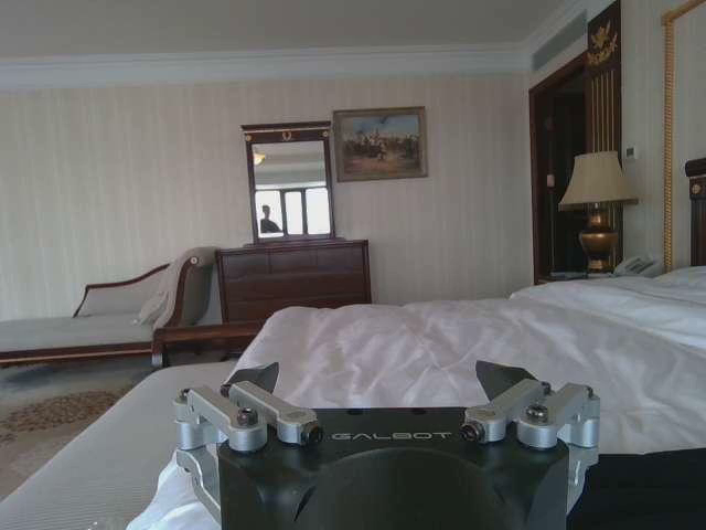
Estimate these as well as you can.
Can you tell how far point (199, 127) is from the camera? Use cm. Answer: 363.7 cm
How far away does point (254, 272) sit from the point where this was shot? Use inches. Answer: 130.2 in
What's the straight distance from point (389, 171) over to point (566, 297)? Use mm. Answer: 2418 mm
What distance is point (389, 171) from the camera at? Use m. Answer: 3.809 m
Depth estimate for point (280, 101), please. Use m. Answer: 3.681 m
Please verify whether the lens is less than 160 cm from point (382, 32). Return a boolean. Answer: False
